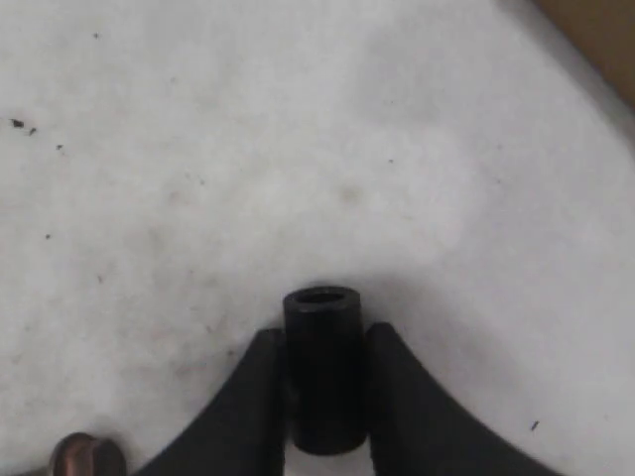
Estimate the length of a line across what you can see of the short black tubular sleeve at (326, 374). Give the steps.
Real size ≈ 3.6 cm
Endpoints: (322, 287), (330, 454)
Size in pixels = sqrt((330 - 322)^2 + (454 - 287)^2) = 167 px
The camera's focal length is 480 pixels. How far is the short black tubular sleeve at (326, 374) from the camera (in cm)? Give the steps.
Distance from the camera = focal length * real size / size in pixels = 480 * 3.6 / 167 = 10.3 cm
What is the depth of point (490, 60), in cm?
11.2
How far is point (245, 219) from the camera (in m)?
0.11
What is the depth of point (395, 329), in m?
0.12
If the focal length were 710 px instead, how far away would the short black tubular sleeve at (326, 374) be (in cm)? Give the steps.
Distance from the camera = focal length * real size / size in pixels = 710 * 3.6 / 167 = 15.3 cm
